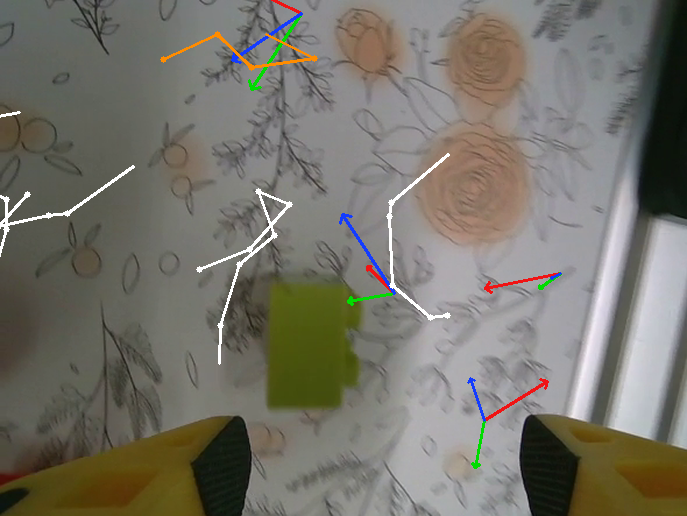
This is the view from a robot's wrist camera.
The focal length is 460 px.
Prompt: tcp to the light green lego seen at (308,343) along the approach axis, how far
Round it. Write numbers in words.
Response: Two centimetres

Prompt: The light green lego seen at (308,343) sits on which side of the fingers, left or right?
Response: Left

